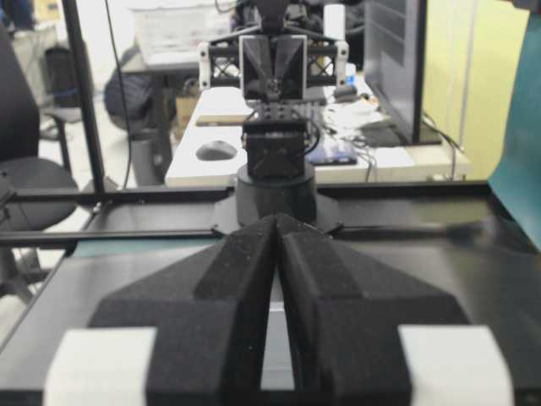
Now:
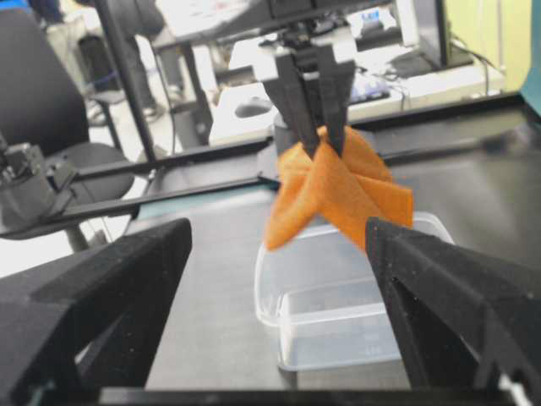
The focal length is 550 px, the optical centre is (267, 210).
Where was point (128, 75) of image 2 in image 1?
[90, 97]
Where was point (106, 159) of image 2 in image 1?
[51, 181]
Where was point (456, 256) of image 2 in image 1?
on the gripper
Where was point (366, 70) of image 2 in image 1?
[335, 132]
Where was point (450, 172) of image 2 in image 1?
[414, 256]
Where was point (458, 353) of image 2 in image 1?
on the gripper
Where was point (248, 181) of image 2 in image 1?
[200, 232]
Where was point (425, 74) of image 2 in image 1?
[393, 147]
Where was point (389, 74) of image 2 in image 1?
[357, 141]
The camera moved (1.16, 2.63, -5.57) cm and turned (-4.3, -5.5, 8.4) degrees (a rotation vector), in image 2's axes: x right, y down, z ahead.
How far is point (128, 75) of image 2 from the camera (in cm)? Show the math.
Match in image 1: (90, 97)
Lens distortion: small
Without the rotation = (90, 97) rotated by (4.3, 5.5, -8.4) degrees = (127, 80)
Disparity in y = 80 - 75 = 5 px, too small to triangulate
Depth by eye: about 95.9 cm
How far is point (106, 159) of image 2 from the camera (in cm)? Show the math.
Match in image 1: (51, 181)
Lens distortion: small
Without the rotation = (51, 181) rotated by (4.3, 5.5, -8.4) degrees = (104, 168)
Disparity in y = 168 - 159 = 9 px, too small to triangulate
Depth by eye: about 172.3 cm
